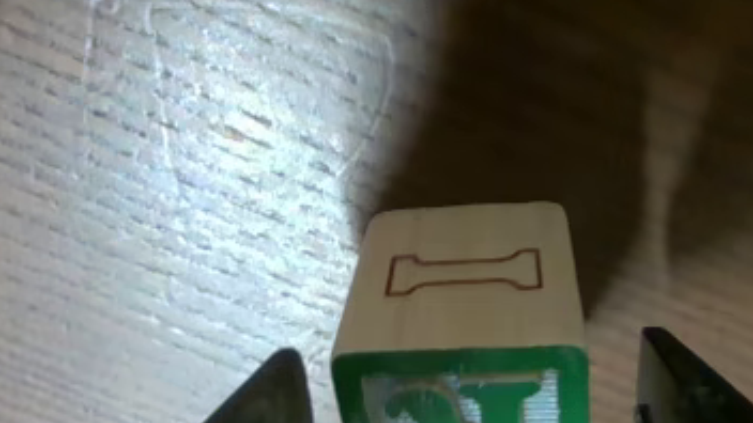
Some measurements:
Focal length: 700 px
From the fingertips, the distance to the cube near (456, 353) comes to 0.7 in.
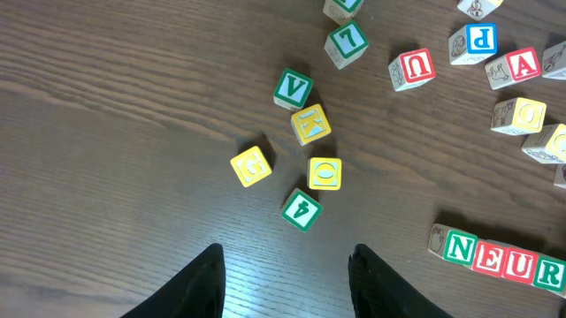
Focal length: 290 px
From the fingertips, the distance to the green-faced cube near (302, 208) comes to 7.0 in.
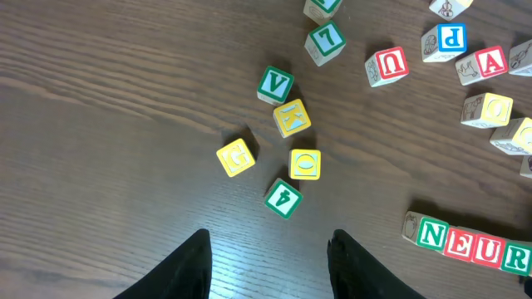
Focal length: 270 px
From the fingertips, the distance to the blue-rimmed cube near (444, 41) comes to 11.7 in.
